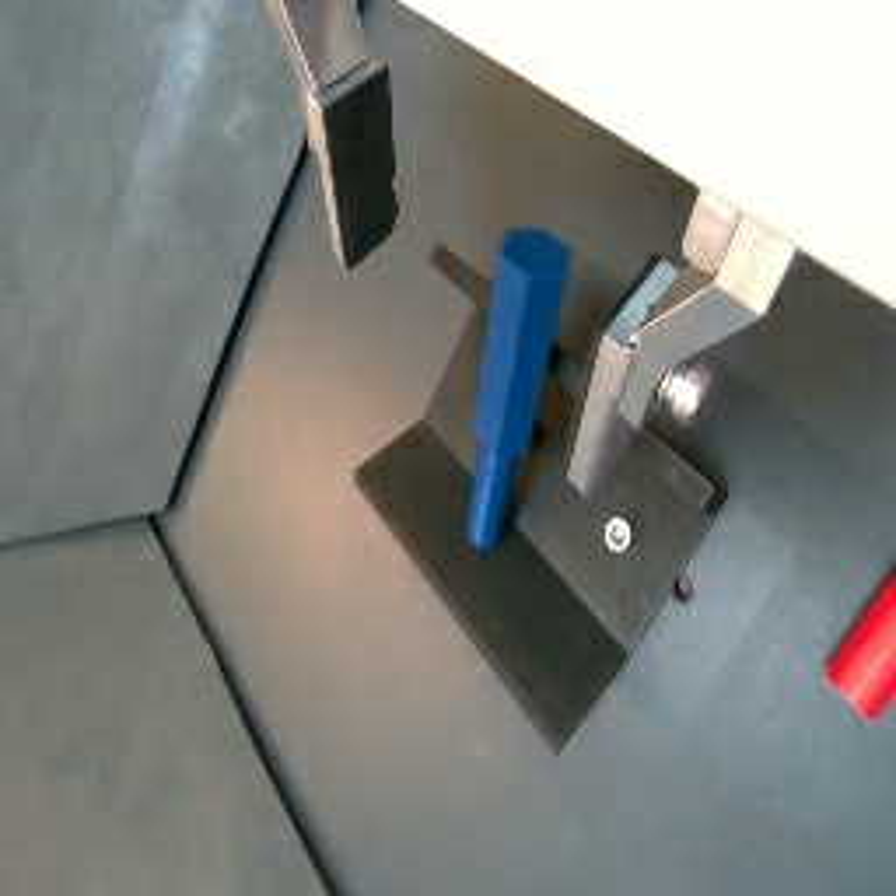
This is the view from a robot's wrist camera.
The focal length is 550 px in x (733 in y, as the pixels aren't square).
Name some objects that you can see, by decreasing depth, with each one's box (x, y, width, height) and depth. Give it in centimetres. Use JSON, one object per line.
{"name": "black metal bracket", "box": [357, 308, 367, 444], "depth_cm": 21.8}
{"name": "red cylinder", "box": [830, 574, 66, 147], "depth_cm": 16.0}

